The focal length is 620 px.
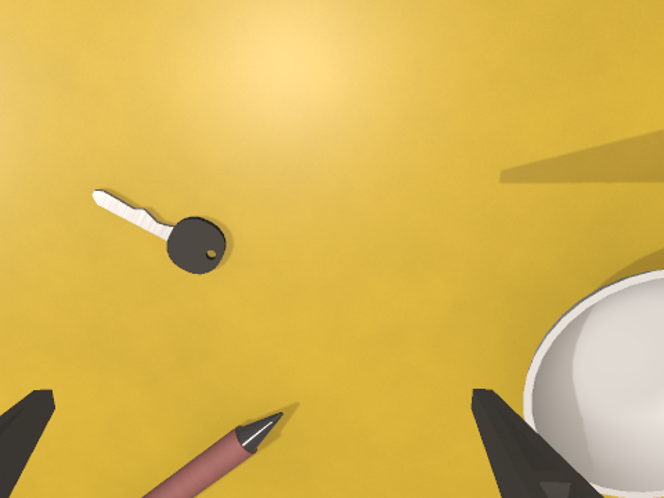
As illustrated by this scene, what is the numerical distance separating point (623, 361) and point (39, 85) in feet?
0.804

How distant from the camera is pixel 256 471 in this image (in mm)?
274

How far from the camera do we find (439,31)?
21.1cm

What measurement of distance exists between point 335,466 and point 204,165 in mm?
145

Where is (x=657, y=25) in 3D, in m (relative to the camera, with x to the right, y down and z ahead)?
(0.107, -0.074, 0.212)

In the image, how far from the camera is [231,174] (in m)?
0.227

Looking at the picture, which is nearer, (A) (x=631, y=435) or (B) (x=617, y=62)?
(B) (x=617, y=62)

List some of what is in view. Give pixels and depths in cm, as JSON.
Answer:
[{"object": "marker", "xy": [216, 461], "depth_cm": 25.6}, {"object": "bowl", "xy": [639, 383], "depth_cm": 25.6}, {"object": "key", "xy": [179, 237], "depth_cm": 23.1}]

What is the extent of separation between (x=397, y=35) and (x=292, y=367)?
0.443 ft

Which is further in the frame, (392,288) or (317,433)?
(317,433)

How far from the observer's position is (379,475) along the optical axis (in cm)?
27.6

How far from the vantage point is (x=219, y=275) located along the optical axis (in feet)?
0.790

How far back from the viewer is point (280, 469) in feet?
0.899

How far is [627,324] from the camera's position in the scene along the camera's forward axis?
0.247 metres

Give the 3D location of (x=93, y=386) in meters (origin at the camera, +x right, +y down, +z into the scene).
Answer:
(-0.102, 0.059, 0.258)

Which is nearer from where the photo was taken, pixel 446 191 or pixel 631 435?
pixel 446 191

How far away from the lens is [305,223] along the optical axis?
23.4 centimetres

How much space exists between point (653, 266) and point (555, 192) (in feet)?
0.162
